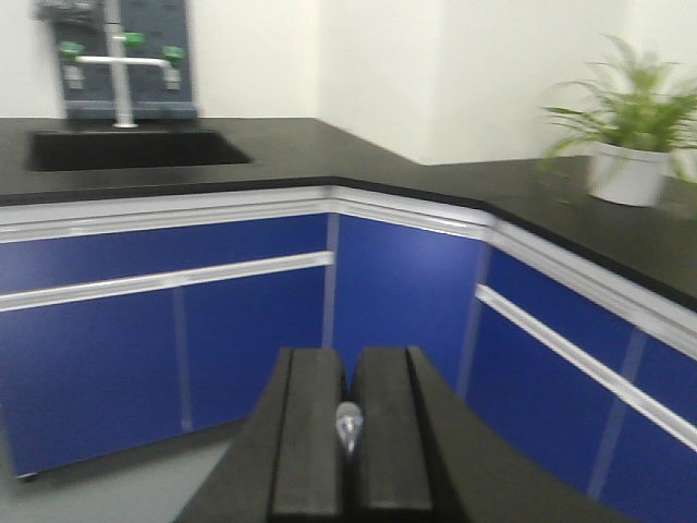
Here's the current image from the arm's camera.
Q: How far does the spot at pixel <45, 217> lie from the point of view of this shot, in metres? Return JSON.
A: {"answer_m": 1.05}
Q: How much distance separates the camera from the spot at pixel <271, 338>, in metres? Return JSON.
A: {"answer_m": 1.38}
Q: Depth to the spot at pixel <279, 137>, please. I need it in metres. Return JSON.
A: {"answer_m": 1.63}
